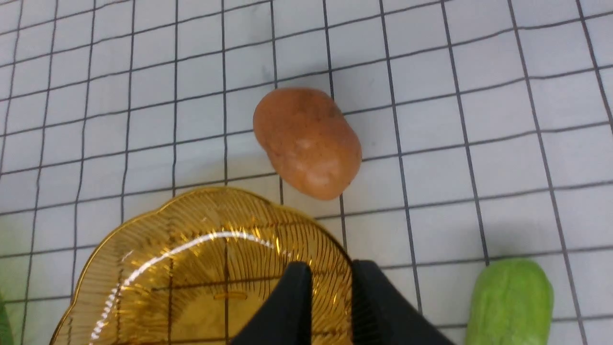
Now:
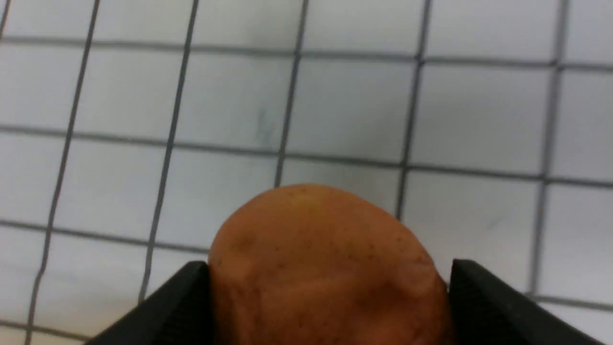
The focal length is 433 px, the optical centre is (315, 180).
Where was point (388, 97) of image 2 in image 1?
[317, 44]
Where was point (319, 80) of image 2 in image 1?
[285, 45]
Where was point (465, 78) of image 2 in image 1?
[347, 27]
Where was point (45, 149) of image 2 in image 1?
[164, 109]
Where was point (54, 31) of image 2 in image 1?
[157, 56]
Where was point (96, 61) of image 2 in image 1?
[181, 64]
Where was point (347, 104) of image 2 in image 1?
[300, 51]
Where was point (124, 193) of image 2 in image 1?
[207, 117]
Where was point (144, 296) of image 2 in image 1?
[226, 158]
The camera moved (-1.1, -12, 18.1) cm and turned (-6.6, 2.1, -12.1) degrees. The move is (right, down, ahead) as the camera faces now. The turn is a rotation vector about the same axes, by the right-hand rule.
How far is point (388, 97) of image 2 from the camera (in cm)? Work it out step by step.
Same point in image 1: (317, 44)
Lens distortion: small
Without the rotation = (317, 44) rotated by (6.6, -2.1, 12.1) degrees = (336, -11)
Disparity in y = -11 − 97 = -108 px
Pixels from centre = -11 − 180 = -191 px
Depth = (focal length × move down − pixels from centre × move ahead) ÷ disparity = (433 × (-12) − (-191) × 18.1) ÷ (-108) = (-5196 − (-3457.1)) ÷ (-108) = -1738.9 ÷ (-108) = 16.1 cm
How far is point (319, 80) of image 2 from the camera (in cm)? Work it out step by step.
Same point in image 1: (285, 45)
Lens distortion: small
Without the rotation = (285, 45) rotated by (6.6, -2.1, 12.1) degrees = (303, -17)
Disparity in y = -17 − 80 = -97 px
Pixels from centre = -17 − 180 = -197 px
Depth = (focal length × move down − pixels from centre × move ahead) ÷ disparity = (433 × (-12) − (-197) × 18.1) ÷ (-97) = (-5196 − (-3565.7)) ÷ (-97) = -1630.3 ÷ (-97) = 16.8 cm
